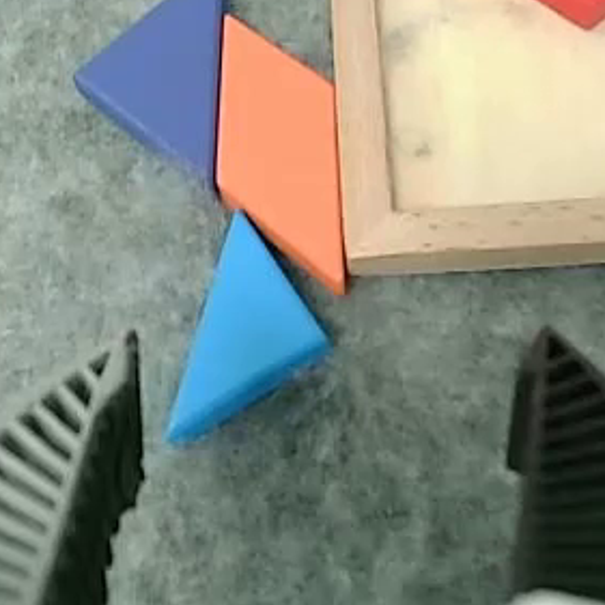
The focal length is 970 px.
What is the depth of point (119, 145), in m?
0.218
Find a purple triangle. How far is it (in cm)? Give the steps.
Position in the image: (166, 74)
Edge pixels: (86, 62), (219, 72)
Apparent size = sqrt((219 - 86)^2 + (72 - 62)^2) = 133 px
Real size ≈ 3.1 cm
Distance = focal length * real size / apparent size = 970 * 3.1 / 133 = 22.6 cm
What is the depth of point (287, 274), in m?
0.194
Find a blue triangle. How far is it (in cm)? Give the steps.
Position in the image: (242, 341)
Edge pixels: (196, 324), (315, 363)
Apparent size = sqrt((315 - 196)^2 + (363 - 324)^2) = 125 px
Real size ≈ 2.3 cm
Distance = focal length * real size / apparent size = 970 * 2.3 / 125 = 17.8 cm
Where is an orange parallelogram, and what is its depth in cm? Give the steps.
Position in the image: (278, 151)
Edge pixels: (217, 158), (336, 152)
Apparent size = sqrt((336 - 217)^2 + (158 - 152)^2) = 119 px
Real size ≈ 2.5 cm
Distance = focal length * real size / apparent size = 970 * 2.5 / 119 = 20.4 cm
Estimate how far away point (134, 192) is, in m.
0.210
